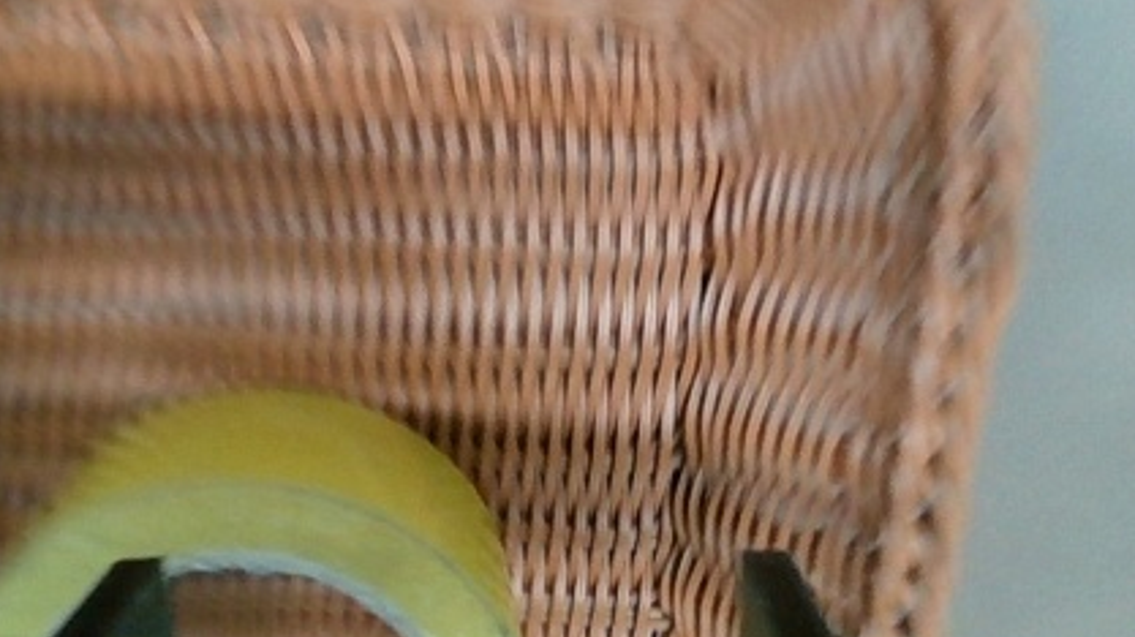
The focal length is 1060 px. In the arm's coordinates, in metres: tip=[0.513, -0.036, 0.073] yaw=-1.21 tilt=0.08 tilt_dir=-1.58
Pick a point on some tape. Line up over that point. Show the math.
Tape: pixel (330, 521)
Spot straight below the gripper: (447, 418)
Offset right in the image: about -0.021 m
Offset up in the image: about 0.001 m
Image right, in the arm's axes = (cos(yaw), sin(yaw)) = (cos(-1.21), sin(-1.21)) = (0.353, -0.936)
Image up, in the arm's axes = (-sin(yaw), cos(yaw)) = (0.936, 0.353)
Move = offset right * image right + offset up * image up = -0.021 * (0.353, -0.936) + 0.001 * (0.936, 0.353) = (-0.006, 0.020) m
Target = tip + move = (0.513, -0.036) + (-0.006, 0.020) = (0.507, -0.016) m
Distance to move = sqrt((-0.006)^2 + 0.020^2) = 0.021 m
Lined up to begin with (within 0.02 m)? 0.021 >= 0.02, so no
